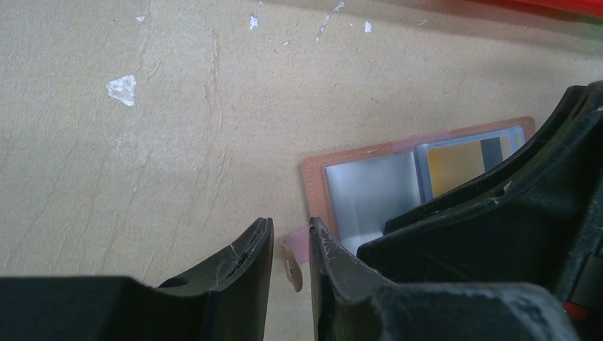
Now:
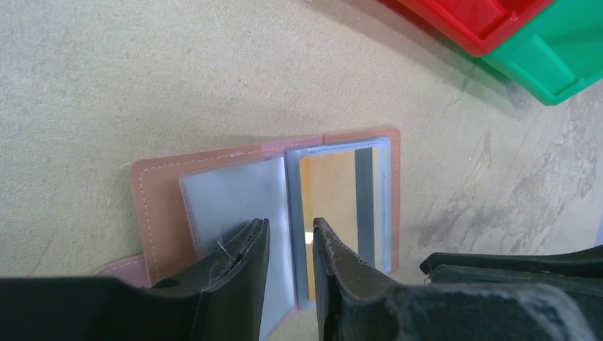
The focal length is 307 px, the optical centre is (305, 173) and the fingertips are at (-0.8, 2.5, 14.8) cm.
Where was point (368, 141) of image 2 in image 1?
[496, 132]
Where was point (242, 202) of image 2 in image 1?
[375, 186]
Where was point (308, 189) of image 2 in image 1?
[436, 174]
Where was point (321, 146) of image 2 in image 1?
[448, 140]
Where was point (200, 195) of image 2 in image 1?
[340, 180]
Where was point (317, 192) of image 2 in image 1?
[445, 175]
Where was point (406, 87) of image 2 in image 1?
[535, 73]
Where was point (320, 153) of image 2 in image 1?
[446, 145]
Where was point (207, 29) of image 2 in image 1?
[345, 67]
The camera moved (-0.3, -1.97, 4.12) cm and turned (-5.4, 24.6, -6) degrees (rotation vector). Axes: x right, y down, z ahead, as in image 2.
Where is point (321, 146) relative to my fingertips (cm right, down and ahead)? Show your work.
In image 1: (448, 140)
Lens distortion: small
Corrected for the turn = (448, 140) rotated by (5.4, -24.6, 6) degrees = (312, 122)
Disparity in y = 122 - 146 = -24 px
Pixels from centre = 122 - 173 = -51 px
Depth = (focal length × move down - pixels from centre × move ahead) / disparity = (307 × (-1.97) - (-51) × 4.12) / (-24) = (-604.79 - (-210.12)) / (-24) = -394.67 / (-24) = 16.4 cm
Right of the camera = (x - centre x) × depth / focal length = (321 - 305) × 16.4 / 307 = 0.9 cm
Down from the camera = (y - centre y) × depth / focal length = (146 - 173) × 16.4 / 307 = -1.4 cm
From the fingertips = (right, down, depth) - fingertips = (0.9, -1.4, 16.4) - (-0.8, 2.5, 14.8) = (1.7, -3.9, 1.6) cm
Between the fingers? no
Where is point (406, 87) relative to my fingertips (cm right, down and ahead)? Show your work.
In image 1: (535, 73)
Lens distortion: small, but the parallax is too slight for a reliable depth
Estimated depth ≈ 20.9 cm
Right of the camera = (x - centre x) × depth / focal length = (406 - 305) × 20.9 / 307 = 6.9 cm
Down from the camera = (y - centre y) × depth / focal length = (87 - 173) × 20.9 / 307 = -5.9 cm
From the fingertips = (right, down, depth) - fingertips = (6.9, -5.9, 20.9) - (-0.8, 2.5, 14.8) = (7.7, -8.4, 6.1) cm
Between the fingers? no
